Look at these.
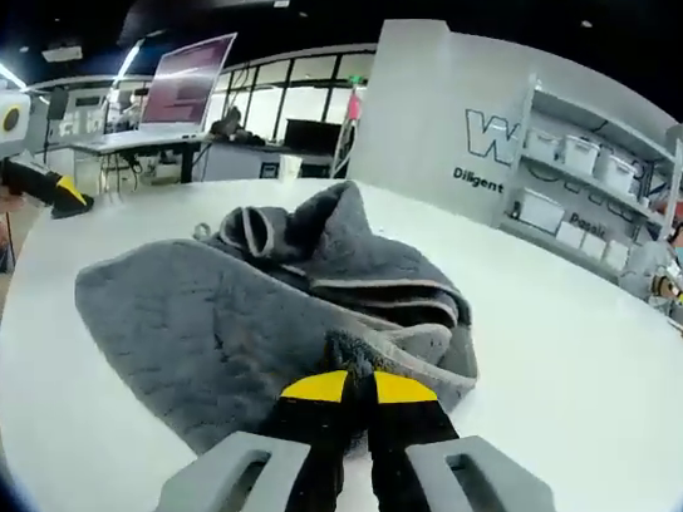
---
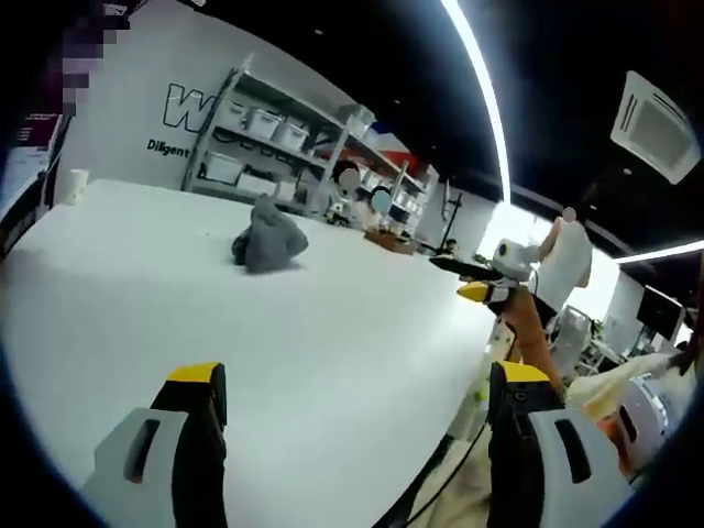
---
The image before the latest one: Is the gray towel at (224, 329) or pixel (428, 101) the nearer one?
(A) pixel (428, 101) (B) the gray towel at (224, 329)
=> B
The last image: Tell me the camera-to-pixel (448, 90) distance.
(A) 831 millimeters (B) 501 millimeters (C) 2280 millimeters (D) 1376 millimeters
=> C
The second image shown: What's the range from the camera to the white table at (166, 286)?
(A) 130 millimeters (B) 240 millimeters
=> B
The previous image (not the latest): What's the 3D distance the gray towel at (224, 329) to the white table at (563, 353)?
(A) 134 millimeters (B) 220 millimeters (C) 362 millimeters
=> C
